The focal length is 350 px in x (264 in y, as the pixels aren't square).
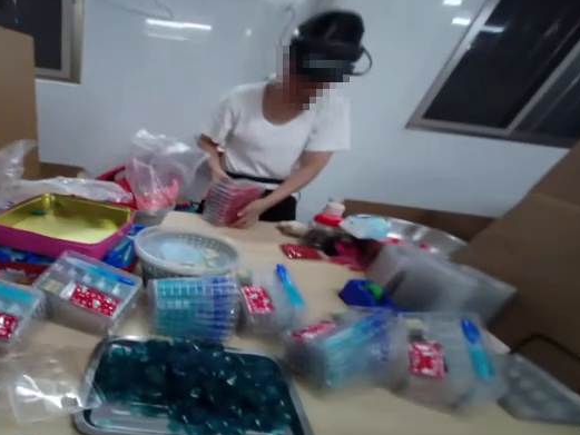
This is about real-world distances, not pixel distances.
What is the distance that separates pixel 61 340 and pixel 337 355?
1.399 ft

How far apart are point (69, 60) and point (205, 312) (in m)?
1.89

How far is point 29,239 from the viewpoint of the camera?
1.754ft

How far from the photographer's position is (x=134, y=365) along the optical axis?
439 millimetres

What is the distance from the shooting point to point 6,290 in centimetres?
37.9

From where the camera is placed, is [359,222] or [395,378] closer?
[395,378]

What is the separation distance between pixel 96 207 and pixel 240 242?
47.3 cm

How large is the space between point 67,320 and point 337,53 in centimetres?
103.1

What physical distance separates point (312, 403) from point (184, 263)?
37.8cm

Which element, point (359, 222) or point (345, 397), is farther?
point (359, 222)

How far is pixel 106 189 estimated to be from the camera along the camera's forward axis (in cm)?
74.7

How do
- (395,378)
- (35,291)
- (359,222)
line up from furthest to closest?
(359,222) > (395,378) > (35,291)

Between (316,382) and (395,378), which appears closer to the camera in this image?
(316,382)

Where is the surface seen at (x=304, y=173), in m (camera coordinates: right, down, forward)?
(0.031, -0.185, 1.263)

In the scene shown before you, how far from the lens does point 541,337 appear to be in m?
0.88

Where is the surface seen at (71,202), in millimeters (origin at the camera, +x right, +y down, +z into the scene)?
(-507, -60, 736)

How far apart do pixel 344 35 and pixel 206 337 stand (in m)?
0.98

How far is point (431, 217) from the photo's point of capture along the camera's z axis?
2841 mm

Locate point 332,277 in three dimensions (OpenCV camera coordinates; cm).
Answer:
(10.4, 21.5, 101.8)

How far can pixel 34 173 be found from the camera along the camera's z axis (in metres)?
0.96

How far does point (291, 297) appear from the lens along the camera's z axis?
2.026 feet

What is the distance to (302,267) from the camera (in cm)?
100.8

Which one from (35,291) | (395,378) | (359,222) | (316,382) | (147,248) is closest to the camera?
(35,291)
